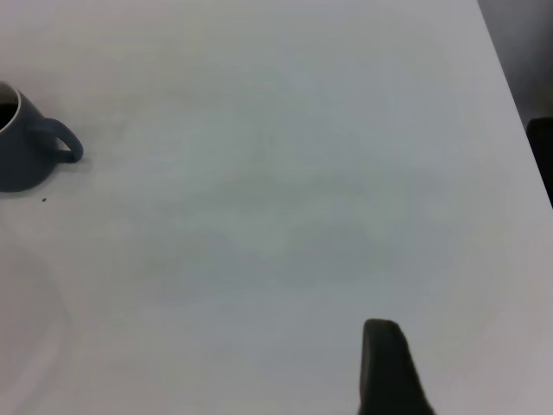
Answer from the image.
> camera to the point at <339, 26> distance pls
Round it.
68 cm
> camera to the point at <25, 37> distance pls
Round it.
68 cm
> camera to the point at <416, 28> distance pls
Round it.
67 cm
> camera to the point at <331, 104> distance pls
Round it.
61 cm
